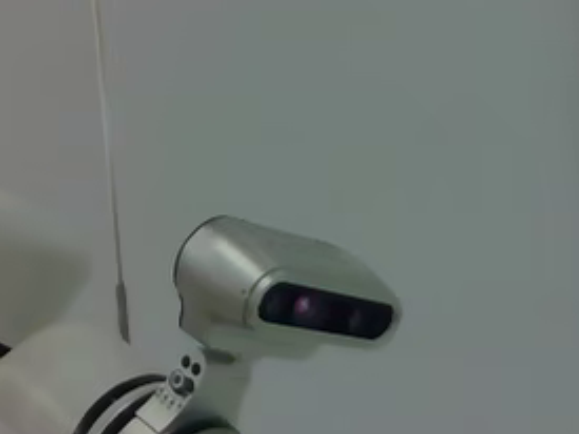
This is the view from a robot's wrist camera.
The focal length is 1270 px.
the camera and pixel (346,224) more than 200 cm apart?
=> no
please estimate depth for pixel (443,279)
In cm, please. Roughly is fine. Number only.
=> 91
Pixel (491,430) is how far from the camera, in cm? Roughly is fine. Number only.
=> 93
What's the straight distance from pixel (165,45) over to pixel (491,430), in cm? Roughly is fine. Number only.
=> 37
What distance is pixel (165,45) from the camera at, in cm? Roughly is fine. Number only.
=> 83
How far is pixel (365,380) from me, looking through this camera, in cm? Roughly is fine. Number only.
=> 89
